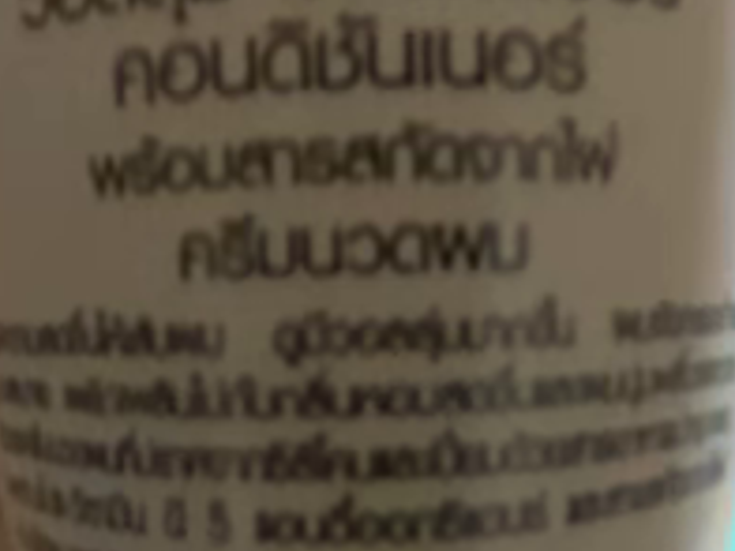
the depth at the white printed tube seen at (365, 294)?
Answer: 2.0 inches
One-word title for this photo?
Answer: Conditioner
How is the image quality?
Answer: Blurry and rather dim
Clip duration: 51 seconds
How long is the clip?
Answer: 51 seconds
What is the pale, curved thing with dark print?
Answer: It is a hair conditioner container labelled in Thai.
